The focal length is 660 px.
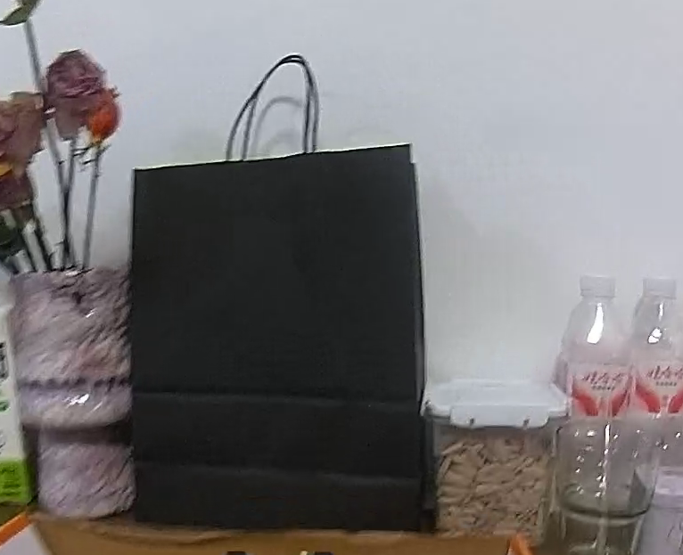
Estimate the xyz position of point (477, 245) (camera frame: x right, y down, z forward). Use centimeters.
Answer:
(12.9, -3.3, 62.4)

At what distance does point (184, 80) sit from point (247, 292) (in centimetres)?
26.9

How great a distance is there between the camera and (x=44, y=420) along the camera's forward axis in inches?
22.38

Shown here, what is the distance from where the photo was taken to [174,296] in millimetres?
564

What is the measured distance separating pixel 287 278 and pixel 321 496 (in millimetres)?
184

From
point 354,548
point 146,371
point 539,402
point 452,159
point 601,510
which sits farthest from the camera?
point 452,159

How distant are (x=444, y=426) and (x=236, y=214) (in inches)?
9.67

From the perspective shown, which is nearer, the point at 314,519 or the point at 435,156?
the point at 314,519

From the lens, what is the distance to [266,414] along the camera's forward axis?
0.54 m

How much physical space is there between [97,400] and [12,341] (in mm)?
130

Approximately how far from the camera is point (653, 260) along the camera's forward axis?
1.943ft

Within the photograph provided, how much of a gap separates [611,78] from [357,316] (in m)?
0.35

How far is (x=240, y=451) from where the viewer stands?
547 millimetres

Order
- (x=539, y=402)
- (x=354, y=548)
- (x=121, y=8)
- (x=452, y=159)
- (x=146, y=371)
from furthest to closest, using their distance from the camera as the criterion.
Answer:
1. (x=121, y=8)
2. (x=452, y=159)
3. (x=146, y=371)
4. (x=539, y=402)
5. (x=354, y=548)

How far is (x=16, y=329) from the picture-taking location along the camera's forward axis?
0.58m

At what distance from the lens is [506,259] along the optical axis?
2.032 ft

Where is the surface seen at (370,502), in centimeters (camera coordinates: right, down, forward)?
(2.5, 18.4, 52.2)

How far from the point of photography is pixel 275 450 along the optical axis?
542 mm

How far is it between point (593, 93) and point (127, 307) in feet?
1.63

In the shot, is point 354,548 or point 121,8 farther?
point 121,8

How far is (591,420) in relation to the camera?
0.52 m

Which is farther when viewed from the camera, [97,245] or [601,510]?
[97,245]

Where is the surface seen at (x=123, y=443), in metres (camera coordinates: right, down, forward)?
(-0.212, 0.158, 0.605)
